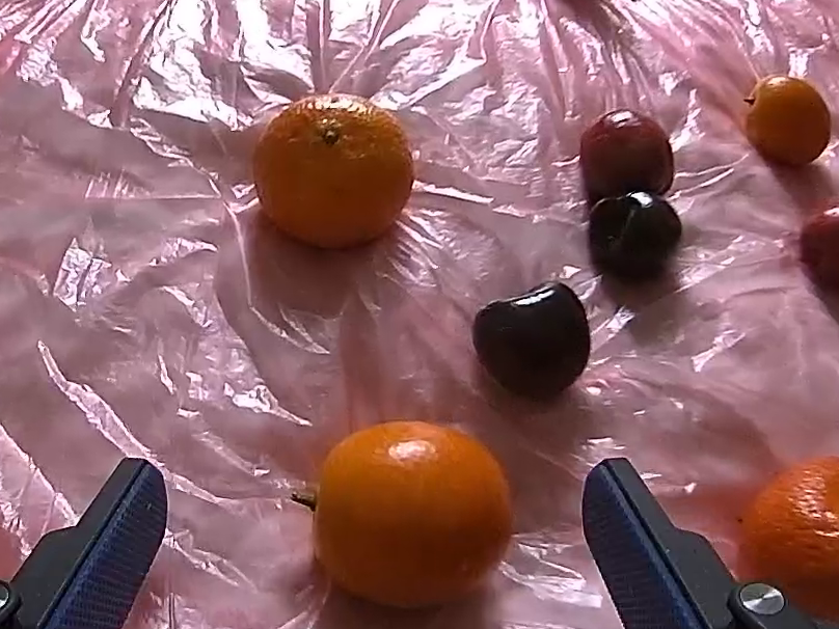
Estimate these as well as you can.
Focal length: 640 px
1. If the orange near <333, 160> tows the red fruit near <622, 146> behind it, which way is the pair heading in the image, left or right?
Left.
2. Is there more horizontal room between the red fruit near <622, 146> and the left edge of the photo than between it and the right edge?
Yes.
